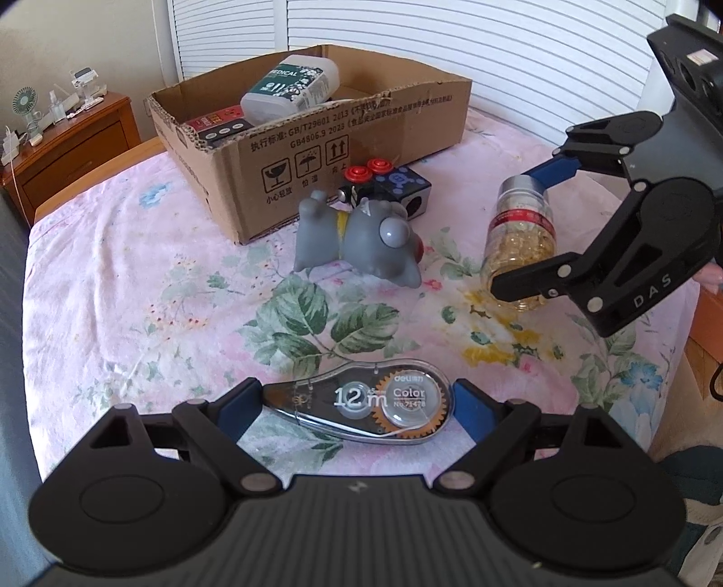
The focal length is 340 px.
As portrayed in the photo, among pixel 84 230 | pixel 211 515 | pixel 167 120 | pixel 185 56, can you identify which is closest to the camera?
pixel 211 515

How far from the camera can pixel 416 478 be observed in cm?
6.0

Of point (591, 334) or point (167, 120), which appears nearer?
point (591, 334)

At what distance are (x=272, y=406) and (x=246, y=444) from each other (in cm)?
2.8

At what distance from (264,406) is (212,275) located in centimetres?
9.7

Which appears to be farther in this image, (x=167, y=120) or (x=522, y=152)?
(x=522, y=152)

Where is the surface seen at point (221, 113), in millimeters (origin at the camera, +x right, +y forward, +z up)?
(-153, 315, 215)

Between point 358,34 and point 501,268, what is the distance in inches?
25.01

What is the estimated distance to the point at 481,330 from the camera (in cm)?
18.4

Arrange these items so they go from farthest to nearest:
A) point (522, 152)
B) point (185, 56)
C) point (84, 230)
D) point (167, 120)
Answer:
point (185, 56) → point (522, 152) → point (84, 230) → point (167, 120)

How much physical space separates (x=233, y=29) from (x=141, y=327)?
1023mm

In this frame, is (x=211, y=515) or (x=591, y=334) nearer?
(x=211, y=515)

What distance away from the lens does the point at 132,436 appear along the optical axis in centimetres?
6.8

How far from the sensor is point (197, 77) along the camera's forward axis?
11.58 inches

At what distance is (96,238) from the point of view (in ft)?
0.740

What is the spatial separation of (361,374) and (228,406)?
6.0 cm

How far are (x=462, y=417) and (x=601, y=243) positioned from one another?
98 millimetres

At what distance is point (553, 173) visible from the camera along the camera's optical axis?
19.5 centimetres

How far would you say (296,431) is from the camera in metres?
0.148

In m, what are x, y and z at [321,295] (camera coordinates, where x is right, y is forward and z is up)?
(-0.021, 0.195, 0.005)

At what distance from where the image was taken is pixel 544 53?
1.139 feet

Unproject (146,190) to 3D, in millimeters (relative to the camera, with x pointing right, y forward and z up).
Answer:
(-203, 264, 108)

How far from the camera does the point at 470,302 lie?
19.6 cm
